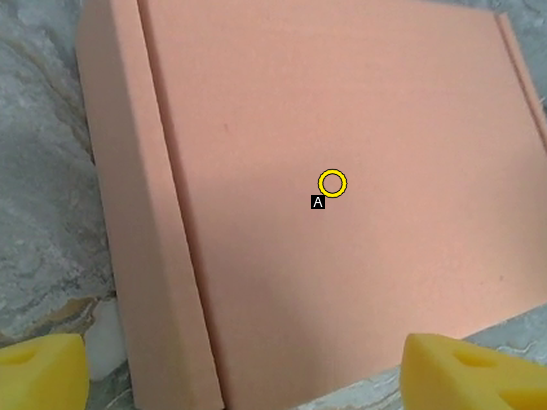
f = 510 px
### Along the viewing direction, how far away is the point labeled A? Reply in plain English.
Around 123 millimeters.

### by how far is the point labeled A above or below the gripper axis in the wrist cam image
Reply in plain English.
Nudge it 16 millimeters up.

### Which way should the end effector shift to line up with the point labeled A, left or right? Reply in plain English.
For the point labeled A, it's right.

